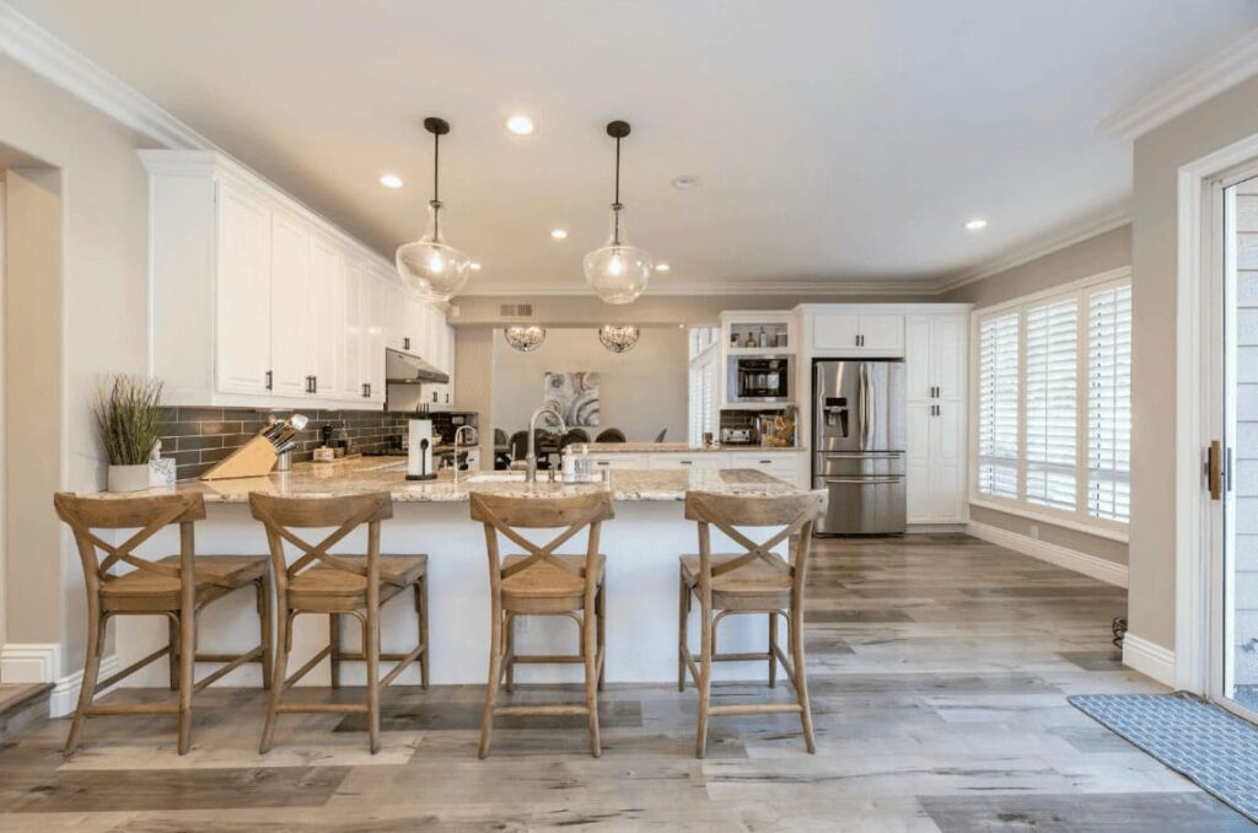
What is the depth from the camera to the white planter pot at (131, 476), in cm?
249.6
